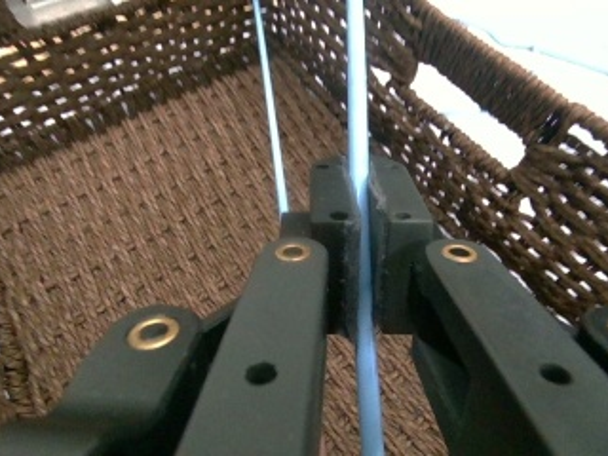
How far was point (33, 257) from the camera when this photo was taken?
0.788 ft

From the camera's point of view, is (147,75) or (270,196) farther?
(147,75)

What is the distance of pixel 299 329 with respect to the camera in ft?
0.201

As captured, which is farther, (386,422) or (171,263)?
(171,263)

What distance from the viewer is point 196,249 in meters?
0.248

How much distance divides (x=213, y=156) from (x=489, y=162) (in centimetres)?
17.4

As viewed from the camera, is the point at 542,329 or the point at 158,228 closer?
the point at 542,329

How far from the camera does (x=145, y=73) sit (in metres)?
0.300

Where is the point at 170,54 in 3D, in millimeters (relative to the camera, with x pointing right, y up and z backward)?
(-96, 125, -301)

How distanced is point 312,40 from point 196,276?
183 millimetres

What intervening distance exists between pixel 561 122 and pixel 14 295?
28.7cm

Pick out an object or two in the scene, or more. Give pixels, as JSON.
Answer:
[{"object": "thin blue wire hanger", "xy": [358, 114]}]

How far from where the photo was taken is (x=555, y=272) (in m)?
0.209

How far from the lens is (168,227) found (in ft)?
0.833

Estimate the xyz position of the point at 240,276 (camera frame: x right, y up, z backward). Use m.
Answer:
(-0.036, -0.028, -0.240)

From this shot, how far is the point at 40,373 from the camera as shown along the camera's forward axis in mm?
209

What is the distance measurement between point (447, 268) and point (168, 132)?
259 millimetres

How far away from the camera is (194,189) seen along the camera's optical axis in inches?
10.59
